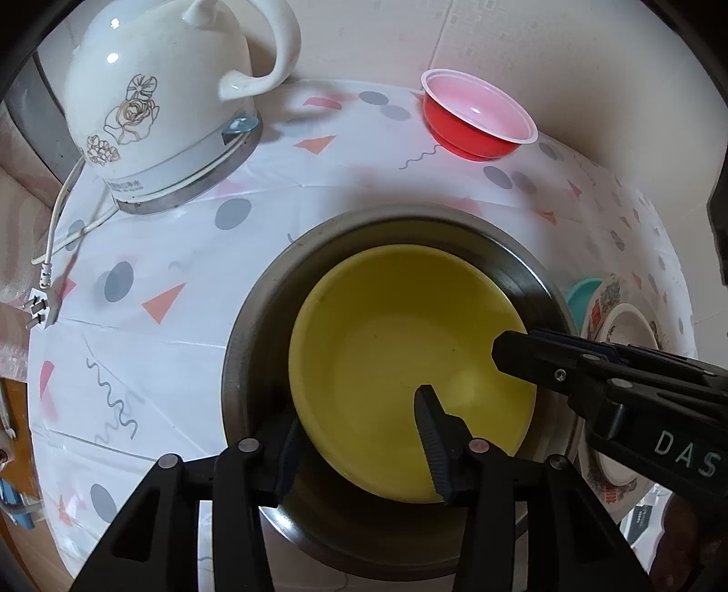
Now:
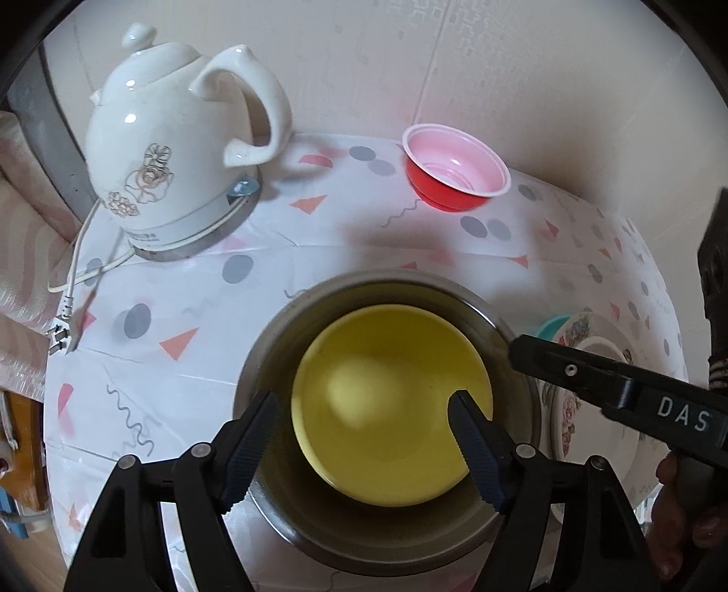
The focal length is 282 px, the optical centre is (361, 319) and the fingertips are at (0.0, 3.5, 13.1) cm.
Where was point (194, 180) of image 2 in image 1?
[183, 115]
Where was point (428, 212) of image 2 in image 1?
[448, 158]
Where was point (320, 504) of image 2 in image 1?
[333, 497]
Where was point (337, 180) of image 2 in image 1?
[347, 122]
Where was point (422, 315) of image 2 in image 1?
[445, 259]
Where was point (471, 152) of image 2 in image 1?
[493, 102]
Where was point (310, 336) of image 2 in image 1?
[315, 281]
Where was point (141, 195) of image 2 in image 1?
[122, 134]
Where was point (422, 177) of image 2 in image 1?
[443, 119]
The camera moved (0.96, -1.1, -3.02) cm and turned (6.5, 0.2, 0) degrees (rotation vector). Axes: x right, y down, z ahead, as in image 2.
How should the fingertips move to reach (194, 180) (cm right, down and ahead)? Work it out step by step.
Match in image 1: (183, 115)
Lens distortion: too large to triangulate
Depth ≈ 14.4 cm
Right of the camera ≈ -11.0 cm
Down from the camera ≈ -9.2 cm
From the fingertips = (right, down, depth) − fingertips = (-11.0, -9.2, 14.4) − (0.0, 3.5, 13.1) = (-11.0, -12.7, 1.3) cm
If I closed now, would that point be between the fingertips? no
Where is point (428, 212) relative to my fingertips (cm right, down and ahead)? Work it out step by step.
Match in image 1: (448, 158)
Lens distortion: too large to triangulate
Depth ≈ 23.9 cm
Right of the camera ≈ 6.2 cm
Down from the camera ≈ -9.9 cm
From the fingertips = (right, down, depth) − fingertips = (6.2, -9.9, 23.9) − (0.0, 3.5, 13.1) = (6.2, -13.4, 10.8) cm
If I closed now, would that point be between the fingertips? no
